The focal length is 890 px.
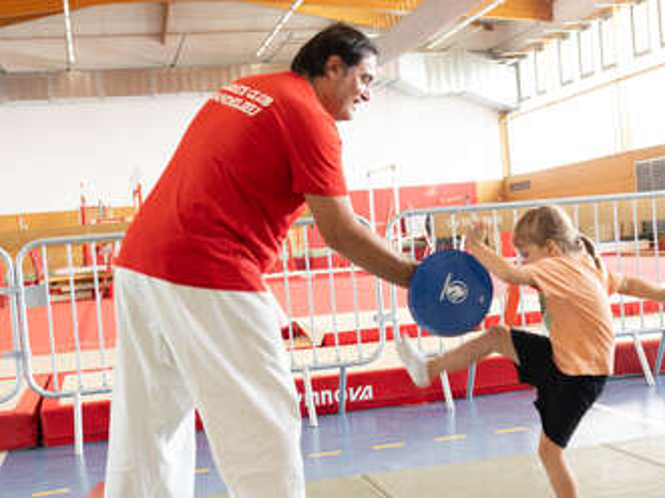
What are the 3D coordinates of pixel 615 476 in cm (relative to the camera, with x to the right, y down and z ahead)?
(110, 88, 337)

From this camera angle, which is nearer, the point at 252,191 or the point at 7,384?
the point at 252,191

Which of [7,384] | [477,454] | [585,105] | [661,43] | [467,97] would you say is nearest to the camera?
[477,454]

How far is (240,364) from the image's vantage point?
249cm

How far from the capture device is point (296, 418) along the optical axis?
2551mm

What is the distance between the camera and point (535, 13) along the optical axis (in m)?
20.8

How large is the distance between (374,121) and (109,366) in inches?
750

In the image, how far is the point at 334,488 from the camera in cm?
358

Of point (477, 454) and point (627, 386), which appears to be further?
point (627, 386)

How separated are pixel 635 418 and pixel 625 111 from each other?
15342 millimetres

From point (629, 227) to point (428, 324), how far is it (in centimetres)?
1661

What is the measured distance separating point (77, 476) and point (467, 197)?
2031 cm

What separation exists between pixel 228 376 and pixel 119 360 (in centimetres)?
38

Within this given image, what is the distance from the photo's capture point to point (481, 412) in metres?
5.21

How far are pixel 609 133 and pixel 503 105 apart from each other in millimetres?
5067

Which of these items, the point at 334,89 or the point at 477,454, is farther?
the point at 477,454

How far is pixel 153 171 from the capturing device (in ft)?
77.1

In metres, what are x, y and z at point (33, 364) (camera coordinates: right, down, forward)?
(-2.02, 0.78, 6.27)

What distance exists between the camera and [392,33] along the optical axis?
61.0 ft

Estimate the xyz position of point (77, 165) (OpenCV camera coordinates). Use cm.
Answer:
(-637, -210, 2316)

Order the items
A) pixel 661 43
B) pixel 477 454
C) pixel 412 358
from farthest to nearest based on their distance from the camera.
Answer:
1. pixel 661 43
2. pixel 477 454
3. pixel 412 358

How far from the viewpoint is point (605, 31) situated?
1920 cm

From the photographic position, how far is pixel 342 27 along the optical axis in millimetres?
2603
